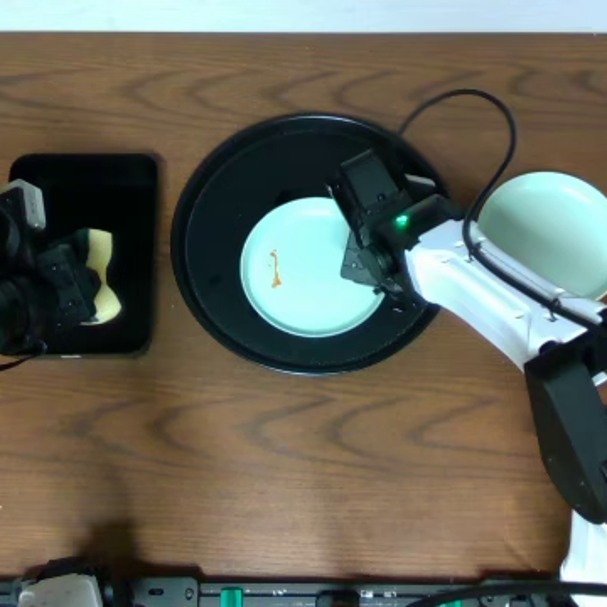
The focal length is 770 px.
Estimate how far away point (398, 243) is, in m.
0.642
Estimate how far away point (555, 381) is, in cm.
47.5
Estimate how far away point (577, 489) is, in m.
0.512
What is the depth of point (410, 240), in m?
0.641
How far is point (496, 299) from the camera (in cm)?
55.4
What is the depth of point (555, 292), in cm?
54.0
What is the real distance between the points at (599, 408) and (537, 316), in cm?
7.6
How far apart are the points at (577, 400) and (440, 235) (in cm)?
20.2
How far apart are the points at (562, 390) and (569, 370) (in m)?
0.014
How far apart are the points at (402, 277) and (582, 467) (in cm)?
23.9
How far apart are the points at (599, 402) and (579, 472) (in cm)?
5.0
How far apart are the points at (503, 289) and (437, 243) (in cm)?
8.6
